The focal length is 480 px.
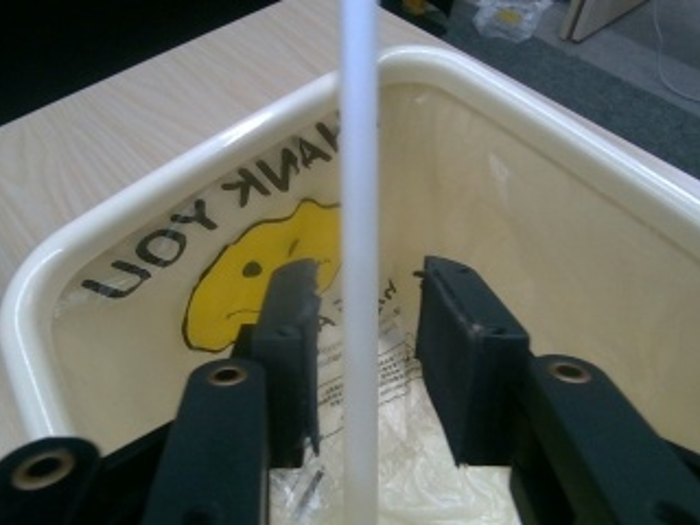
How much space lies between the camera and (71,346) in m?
0.13

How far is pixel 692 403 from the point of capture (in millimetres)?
146

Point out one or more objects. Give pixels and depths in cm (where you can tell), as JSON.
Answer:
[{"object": "bin", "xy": [617, 187], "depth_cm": 13.2}, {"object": "thin white stick", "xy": [359, 252]}, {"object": "plastic bag", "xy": [254, 298]}]

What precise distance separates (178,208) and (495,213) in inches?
4.34

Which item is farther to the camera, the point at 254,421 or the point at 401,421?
the point at 401,421

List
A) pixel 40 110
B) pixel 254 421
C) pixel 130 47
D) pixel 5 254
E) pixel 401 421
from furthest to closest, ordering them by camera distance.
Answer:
1. pixel 130 47
2. pixel 40 110
3. pixel 5 254
4. pixel 401 421
5. pixel 254 421

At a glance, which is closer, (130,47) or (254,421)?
(254,421)

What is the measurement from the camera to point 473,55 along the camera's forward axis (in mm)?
1452

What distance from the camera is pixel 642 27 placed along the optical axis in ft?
4.96

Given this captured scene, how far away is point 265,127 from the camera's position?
0.15 metres

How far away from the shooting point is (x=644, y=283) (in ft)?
0.47

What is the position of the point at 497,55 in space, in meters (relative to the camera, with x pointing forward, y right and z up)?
(1.448, 0.442, 0.622)

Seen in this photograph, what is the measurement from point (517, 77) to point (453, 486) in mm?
1399

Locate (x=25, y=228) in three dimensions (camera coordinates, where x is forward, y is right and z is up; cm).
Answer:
(31.6, -22.5, 2.4)

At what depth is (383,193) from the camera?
0.21 metres

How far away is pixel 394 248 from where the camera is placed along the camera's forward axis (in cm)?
23.3

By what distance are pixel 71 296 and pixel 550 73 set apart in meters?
1.53

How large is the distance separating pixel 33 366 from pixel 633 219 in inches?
6.19
